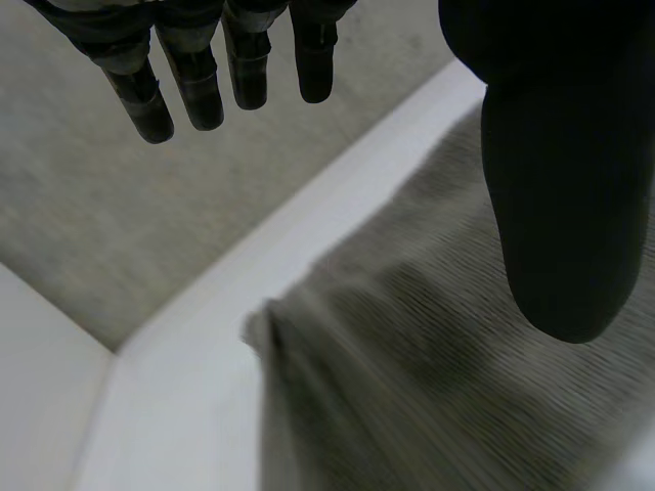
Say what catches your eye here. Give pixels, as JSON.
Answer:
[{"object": "towel", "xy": [430, 358]}]

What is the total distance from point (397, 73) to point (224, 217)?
1.390 feet

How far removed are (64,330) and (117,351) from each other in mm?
90

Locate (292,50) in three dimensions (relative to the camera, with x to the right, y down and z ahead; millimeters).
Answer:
(-62, -340, 685)

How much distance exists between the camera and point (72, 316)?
64.3 cm

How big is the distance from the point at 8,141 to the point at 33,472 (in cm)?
45.2

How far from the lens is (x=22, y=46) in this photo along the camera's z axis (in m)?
0.559

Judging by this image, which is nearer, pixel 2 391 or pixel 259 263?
pixel 2 391

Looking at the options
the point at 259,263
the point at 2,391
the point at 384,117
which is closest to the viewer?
the point at 2,391

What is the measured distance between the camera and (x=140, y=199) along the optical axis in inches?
25.55

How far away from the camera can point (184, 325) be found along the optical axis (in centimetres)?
56.9

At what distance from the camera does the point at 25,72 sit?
1.856ft

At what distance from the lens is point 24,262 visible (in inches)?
23.97

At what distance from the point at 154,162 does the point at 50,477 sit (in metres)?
0.444

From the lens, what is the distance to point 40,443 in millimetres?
414

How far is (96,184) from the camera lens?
2.044 feet

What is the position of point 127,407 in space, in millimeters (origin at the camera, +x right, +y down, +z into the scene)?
(-239, 189, 475)

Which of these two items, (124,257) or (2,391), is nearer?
(2,391)
